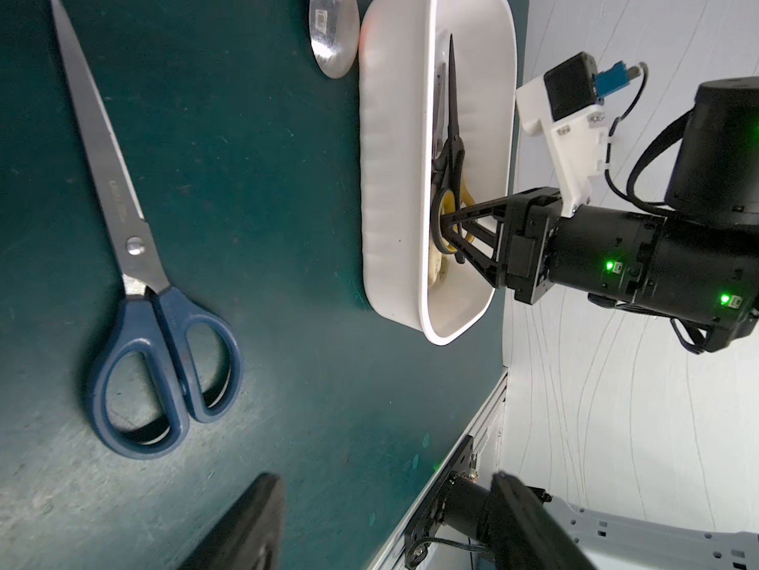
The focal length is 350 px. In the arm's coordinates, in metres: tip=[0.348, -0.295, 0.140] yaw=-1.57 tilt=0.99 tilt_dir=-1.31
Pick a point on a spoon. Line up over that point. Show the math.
Spoon: pixel (340, 52)
Where the gripper would land: (178, 379)
Gap right in the image: about 0.116 m
Gap up in the image: about 0.157 m
Image right, in the arm's axes = (cos(yaw), sin(yaw)) = (cos(-1.57), sin(-1.57)) = (0.001, -1.000)
Image up, in the arm's axes = (-sin(yaw), cos(yaw)) = (1.000, 0.001)
Move = gap right * image right + gap up * image up = 0.116 * (0.001, -1.000) + 0.157 * (1.000, 0.001) = (0.157, -0.116) m
Target = tip + move = (0.348, -0.295) + (0.157, -0.116) = (0.505, -0.411) m
Distance to move = sqrt(0.157^2 + (-0.116)^2) = 0.195 m
Already lined up (within 0.02 m)? 0.195 >= 0.02, so no
